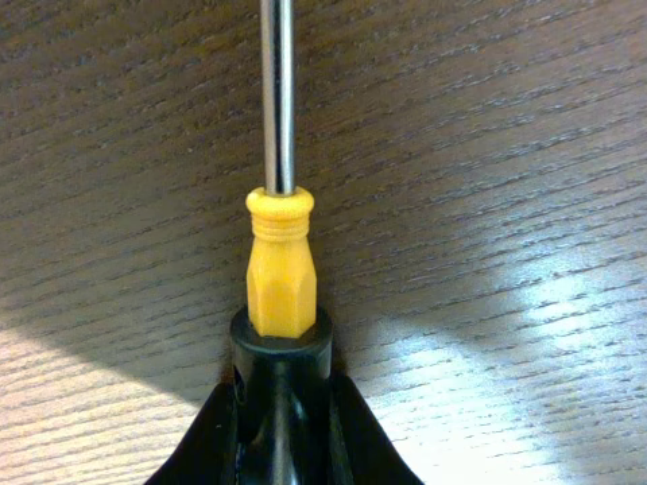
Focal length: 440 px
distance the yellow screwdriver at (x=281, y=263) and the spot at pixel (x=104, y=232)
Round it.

4 centimetres

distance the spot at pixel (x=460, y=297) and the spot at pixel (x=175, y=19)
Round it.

7 centimetres

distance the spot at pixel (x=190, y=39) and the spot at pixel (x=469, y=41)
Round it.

4 centimetres

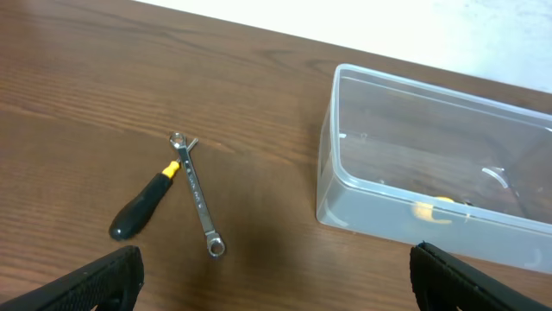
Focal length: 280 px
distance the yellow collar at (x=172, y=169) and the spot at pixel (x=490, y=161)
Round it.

45 centimetres

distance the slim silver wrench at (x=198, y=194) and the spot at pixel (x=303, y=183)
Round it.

13 centimetres

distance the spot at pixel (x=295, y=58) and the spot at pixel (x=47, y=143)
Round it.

42 centimetres

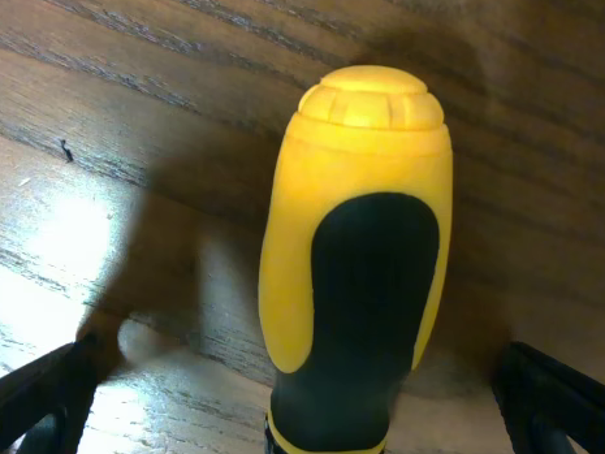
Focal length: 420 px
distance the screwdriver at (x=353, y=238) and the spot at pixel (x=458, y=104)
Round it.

4 centimetres

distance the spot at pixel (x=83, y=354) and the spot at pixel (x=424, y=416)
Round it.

8 centimetres

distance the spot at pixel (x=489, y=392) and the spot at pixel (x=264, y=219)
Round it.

7 centimetres

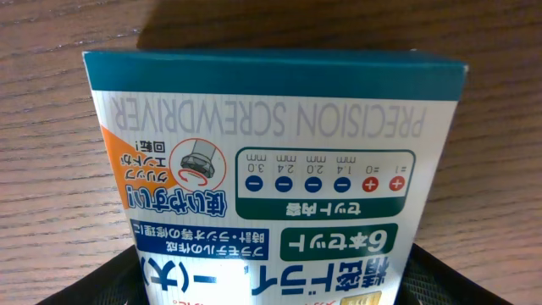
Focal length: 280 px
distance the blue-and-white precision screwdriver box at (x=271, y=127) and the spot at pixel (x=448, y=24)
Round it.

5 centimetres

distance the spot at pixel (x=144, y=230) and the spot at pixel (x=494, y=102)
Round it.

10 centimetres

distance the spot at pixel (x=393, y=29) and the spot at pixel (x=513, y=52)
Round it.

3 centimetres

